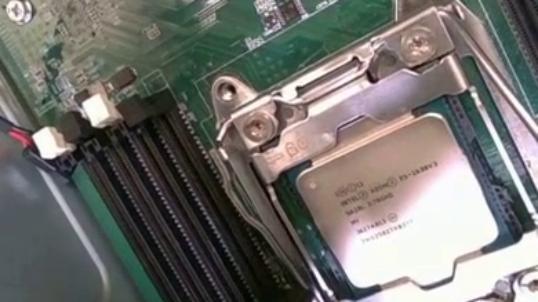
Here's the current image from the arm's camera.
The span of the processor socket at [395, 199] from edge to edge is 4cm.
